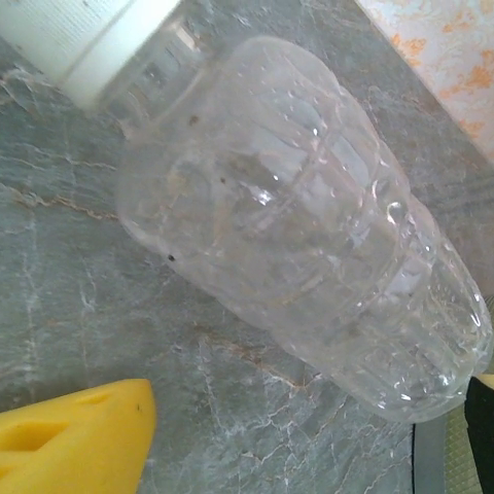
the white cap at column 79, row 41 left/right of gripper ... left
